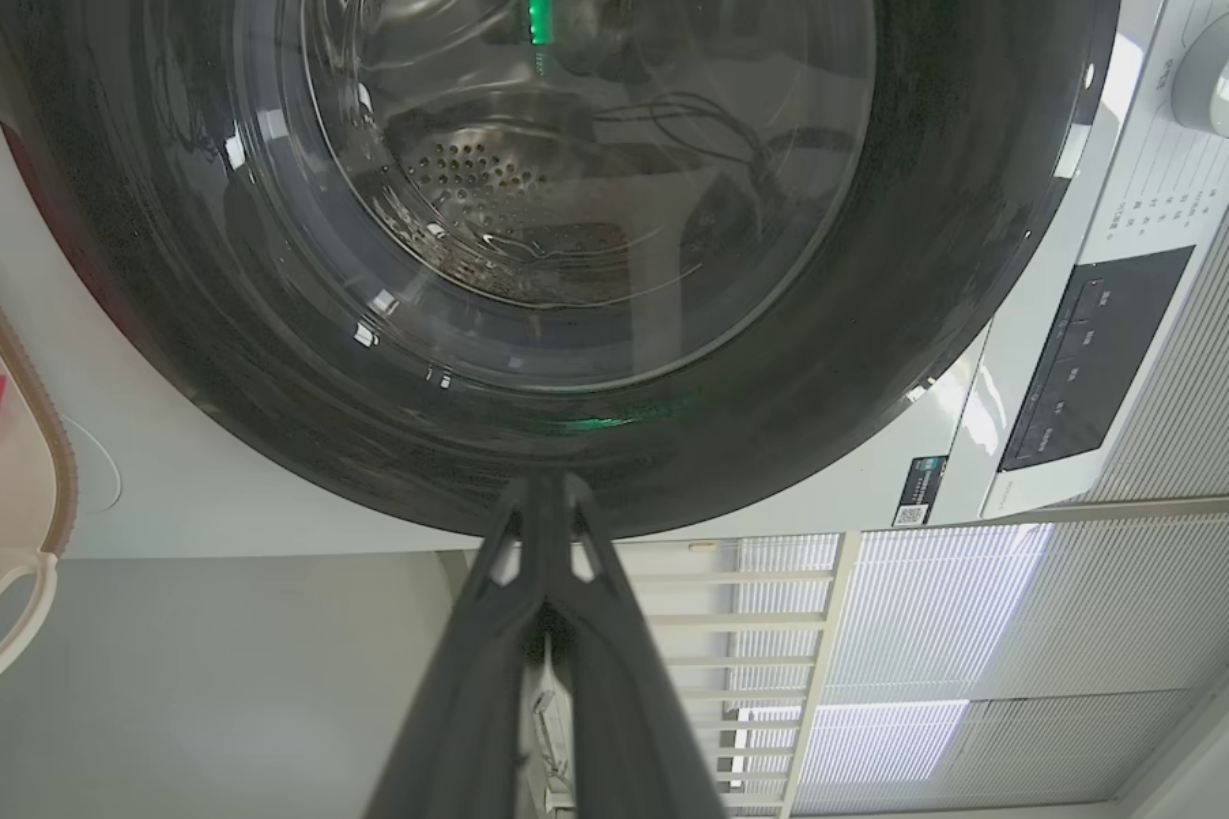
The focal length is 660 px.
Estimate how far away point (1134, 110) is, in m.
0.322
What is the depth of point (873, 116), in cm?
31.2
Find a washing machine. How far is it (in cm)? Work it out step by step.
Location: (666, 197)
Edge pixels: (44, 229), (1213, 229)
Apparent size = 1213 - 44 = 1169 px
Physical size: about 64.2 cm
Distance = focal length * physical size / apparent size = 660 * 64.2 / 1169 = 36.2 cm
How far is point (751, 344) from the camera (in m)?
0.378
